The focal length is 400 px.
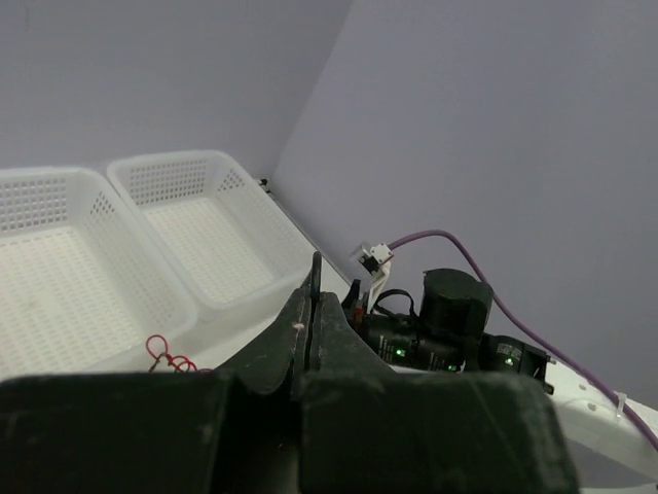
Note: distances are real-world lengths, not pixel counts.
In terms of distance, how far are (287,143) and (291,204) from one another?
0.153m

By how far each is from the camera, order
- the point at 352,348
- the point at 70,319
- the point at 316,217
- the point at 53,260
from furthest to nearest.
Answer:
1. the point at 316,217
2. the point at 53,260
3. the point at 70,319
4. the point at 352,348

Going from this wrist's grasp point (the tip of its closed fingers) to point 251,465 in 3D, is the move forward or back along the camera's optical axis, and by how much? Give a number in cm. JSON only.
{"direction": "back", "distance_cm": 9.9}

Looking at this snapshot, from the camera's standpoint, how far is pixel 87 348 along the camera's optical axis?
0.565 meters

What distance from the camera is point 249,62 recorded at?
0.730 metres

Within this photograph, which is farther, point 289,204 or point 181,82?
point 289,204

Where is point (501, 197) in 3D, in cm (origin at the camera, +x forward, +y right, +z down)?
(71.8, 30.3, -10.0)

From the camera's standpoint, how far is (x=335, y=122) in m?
0.893

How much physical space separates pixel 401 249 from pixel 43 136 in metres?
0.666

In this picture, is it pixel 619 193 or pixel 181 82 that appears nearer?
pixel 619 193

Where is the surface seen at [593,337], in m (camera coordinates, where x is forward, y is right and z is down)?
(0.686, 0.451, 0.145)

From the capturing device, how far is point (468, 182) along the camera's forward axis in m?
0.747

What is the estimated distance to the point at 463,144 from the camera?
733 mm

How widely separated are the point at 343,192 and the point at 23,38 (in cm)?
61.7

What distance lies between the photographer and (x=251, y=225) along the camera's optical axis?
0.859m

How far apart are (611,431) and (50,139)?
793mm

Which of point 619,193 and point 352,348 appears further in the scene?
point 619,193

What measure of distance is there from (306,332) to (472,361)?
14.53 inches

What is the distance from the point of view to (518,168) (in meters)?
0.686

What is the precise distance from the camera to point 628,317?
0.645 m

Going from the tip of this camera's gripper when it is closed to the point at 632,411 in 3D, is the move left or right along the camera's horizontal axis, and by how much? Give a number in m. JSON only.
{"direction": "right", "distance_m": 0.296}

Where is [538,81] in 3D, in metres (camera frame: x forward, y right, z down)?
(0.630, 0.327, -0.270)

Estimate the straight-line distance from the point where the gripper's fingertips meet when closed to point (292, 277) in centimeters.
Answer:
56.1

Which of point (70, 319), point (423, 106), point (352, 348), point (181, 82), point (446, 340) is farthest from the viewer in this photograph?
point (423, 106)

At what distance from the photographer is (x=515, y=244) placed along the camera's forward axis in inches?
28.48

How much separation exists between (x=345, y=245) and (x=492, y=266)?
346 mm

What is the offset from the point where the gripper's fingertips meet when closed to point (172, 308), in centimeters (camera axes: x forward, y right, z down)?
(44.2, -23.0, 6.5)
